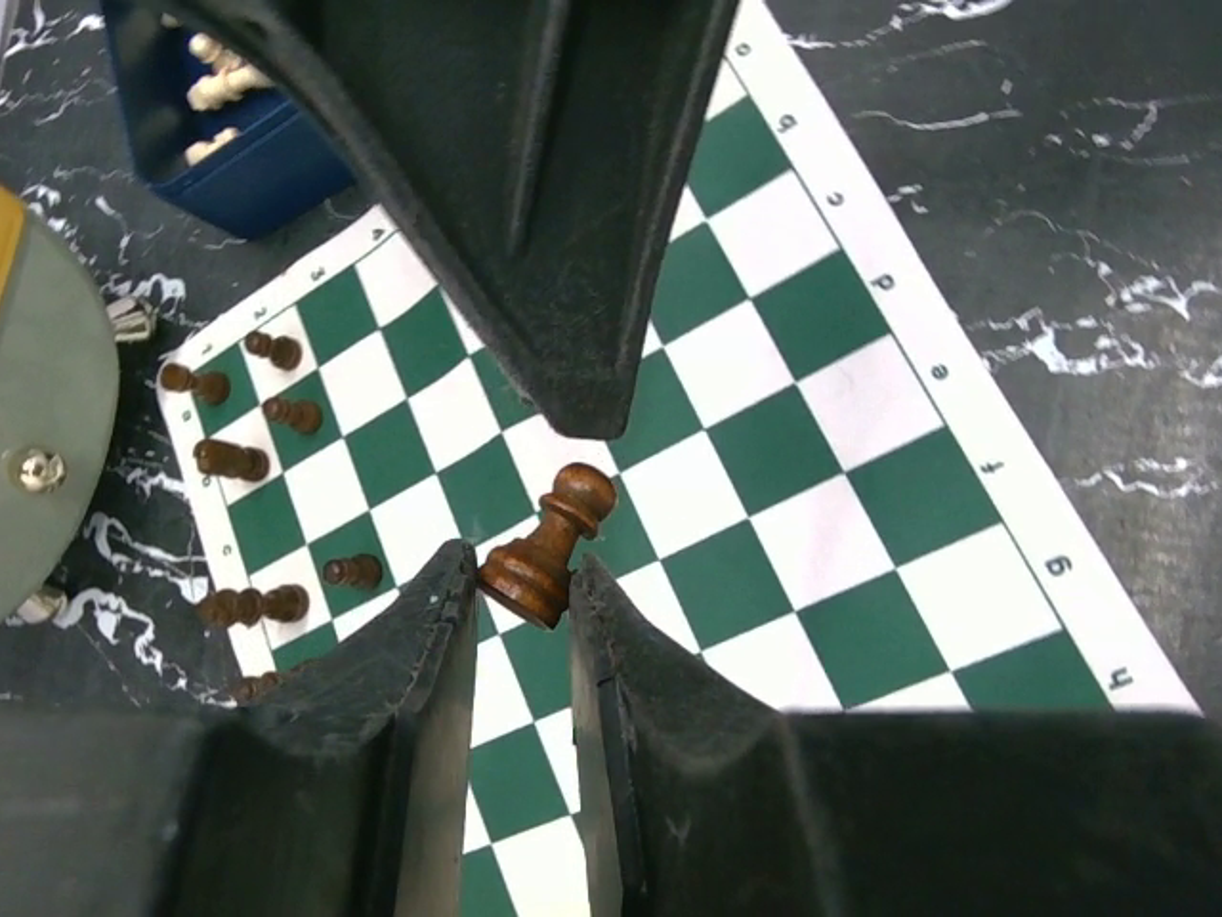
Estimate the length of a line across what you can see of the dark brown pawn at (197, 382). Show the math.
Real span: about 3.3 cm
Edges: (162, 371), (229, 393)
Span in pixels = sqrt((229 - 162)^2 + (393 - 371)^2) = 71 px
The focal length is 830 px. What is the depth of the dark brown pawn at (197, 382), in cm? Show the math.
Distance = focal length * real span / span in pixels = 830 * 3.3 / 71 = 38.6 cm
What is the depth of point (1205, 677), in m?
0.24
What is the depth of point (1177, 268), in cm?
26.0
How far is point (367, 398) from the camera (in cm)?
37.4
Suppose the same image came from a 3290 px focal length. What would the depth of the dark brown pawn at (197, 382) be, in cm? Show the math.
Distance = focal length * real span / span in pixels = 3290 * 3.3 / 71 = 152.9 cm
